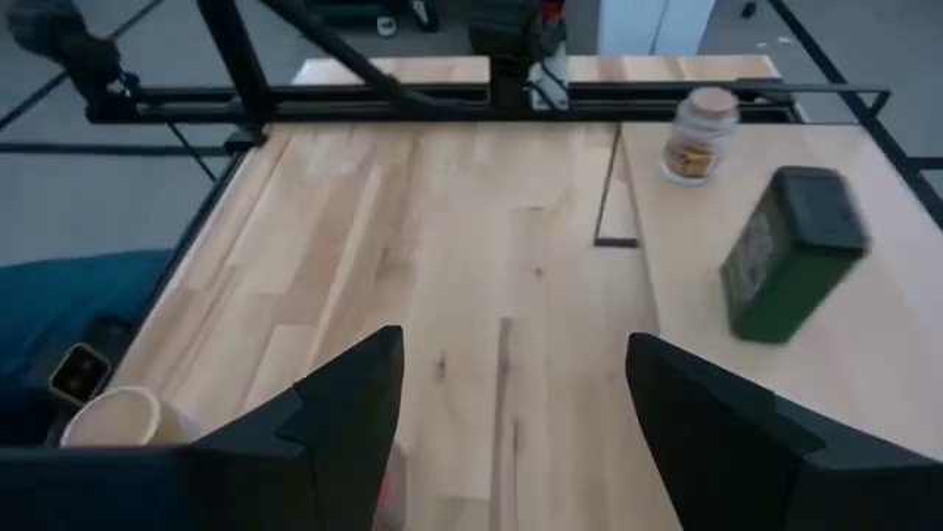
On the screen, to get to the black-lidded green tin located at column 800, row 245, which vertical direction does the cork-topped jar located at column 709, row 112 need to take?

down

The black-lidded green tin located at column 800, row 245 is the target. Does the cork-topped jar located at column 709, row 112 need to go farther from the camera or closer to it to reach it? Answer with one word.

closer

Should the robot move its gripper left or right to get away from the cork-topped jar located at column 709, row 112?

left

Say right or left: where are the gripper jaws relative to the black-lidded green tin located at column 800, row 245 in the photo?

left

